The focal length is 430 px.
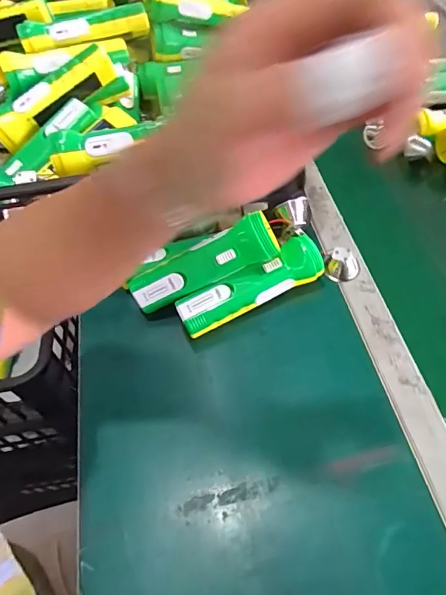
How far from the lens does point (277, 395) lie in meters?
0.424

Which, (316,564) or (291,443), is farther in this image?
(291,443)

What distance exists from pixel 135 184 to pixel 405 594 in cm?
34.5

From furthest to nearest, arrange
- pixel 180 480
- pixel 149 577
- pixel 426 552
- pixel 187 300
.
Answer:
1. pixel 187 300
2. pixel 180 480
3. pixel 149 577
4. pixel 426 552

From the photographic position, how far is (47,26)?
0.561 m

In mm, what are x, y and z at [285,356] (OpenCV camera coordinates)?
(68, 61, 442)

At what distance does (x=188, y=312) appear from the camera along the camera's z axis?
1.492 feet

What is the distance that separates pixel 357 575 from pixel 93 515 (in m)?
0.225

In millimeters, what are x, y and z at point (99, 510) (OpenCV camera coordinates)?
(-104, 186, 389)

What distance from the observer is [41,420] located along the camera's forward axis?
689 mm

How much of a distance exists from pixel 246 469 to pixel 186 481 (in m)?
0.056

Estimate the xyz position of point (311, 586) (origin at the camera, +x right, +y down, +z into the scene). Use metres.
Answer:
(0.073, 0.228, 0.342)

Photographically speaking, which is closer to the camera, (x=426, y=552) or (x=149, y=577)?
(x=426, y=552)

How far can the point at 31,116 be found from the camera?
0.524 meters

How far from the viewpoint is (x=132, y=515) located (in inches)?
15.20

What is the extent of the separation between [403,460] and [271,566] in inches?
5.49

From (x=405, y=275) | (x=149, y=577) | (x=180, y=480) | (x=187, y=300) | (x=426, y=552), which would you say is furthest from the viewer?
(x=405, y=275)

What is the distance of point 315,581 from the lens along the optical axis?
1.123ft

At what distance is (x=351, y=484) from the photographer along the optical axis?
368mm

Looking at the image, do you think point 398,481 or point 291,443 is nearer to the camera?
point 398,481

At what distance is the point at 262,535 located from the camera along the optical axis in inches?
14.45

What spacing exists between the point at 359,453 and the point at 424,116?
481 mm

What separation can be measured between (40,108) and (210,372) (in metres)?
0.375
